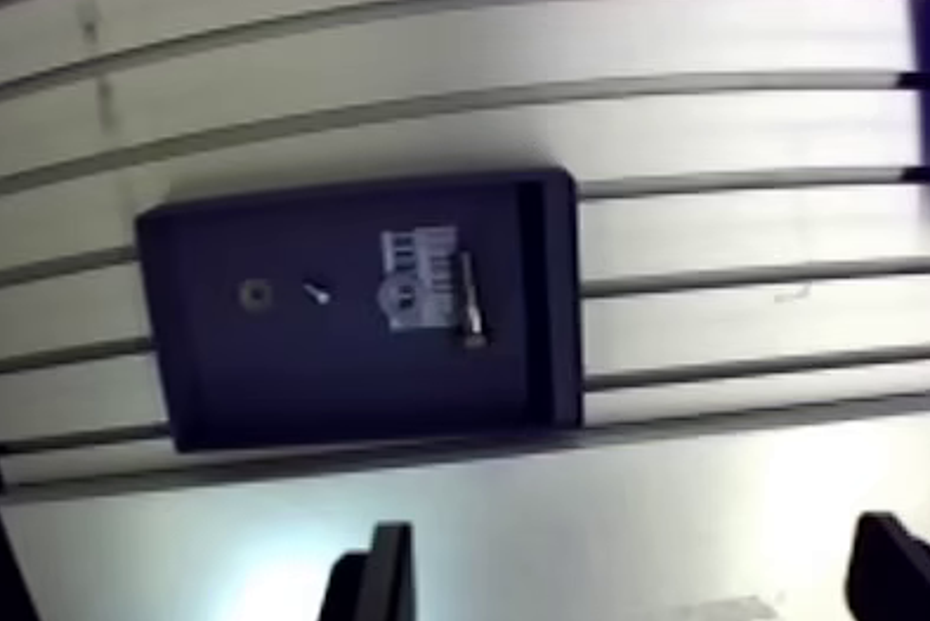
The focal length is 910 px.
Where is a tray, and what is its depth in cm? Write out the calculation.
Pixel: (201, 374)
Edges: (151, 328), (580, 298)
Apparent span = √((580 - 151)² + (328 - 298)²) = 430 px
True span ≈ 20.9 cm
Depth = focal length · true span / apparent span = 910 · 20.9 / 430 = 44.2 cm
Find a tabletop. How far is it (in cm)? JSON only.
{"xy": [782, 218], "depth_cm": 43.1}
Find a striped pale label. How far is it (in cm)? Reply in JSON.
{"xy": [409, 251], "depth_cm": 43.4}
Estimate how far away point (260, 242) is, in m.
0.432
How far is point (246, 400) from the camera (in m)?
0.466
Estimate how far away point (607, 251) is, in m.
0.441
